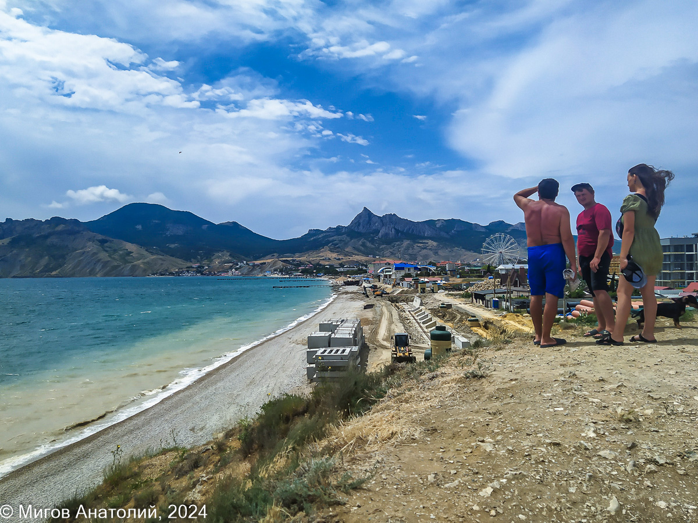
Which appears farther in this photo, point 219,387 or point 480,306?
point 480,306

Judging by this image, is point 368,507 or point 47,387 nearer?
point 368,507

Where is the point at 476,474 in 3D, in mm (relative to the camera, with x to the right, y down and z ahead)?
(1046, 1746, 2869)

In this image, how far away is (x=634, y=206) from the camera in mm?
5293

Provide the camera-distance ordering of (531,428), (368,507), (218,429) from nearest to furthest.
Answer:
(368,507)
(531,428)
(218,429)

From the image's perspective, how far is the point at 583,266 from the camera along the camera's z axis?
6152 millimetres

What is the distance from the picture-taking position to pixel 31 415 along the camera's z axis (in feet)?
42.5

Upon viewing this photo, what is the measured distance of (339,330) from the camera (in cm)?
1747

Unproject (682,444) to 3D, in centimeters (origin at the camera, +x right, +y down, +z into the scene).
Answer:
(267, 147, 280)

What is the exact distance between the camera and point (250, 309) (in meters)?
51.0

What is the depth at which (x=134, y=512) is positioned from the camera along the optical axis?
219 inches

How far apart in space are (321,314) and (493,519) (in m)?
42.9

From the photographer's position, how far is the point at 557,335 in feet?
25.9

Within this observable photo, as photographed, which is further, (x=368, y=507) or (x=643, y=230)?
(x=643, y=230)

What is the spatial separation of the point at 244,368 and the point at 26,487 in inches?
399

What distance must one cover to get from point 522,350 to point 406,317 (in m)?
29.4

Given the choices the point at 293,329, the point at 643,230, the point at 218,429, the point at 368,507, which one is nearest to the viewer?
the point at 368,507

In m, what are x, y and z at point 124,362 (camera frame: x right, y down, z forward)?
(-13.02, 5.89, 20.33)

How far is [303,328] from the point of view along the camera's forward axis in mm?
31891

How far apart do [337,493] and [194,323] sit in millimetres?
37334

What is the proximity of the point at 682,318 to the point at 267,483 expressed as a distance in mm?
9301

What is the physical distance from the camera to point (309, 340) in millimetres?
15008

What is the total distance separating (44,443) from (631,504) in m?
14.6
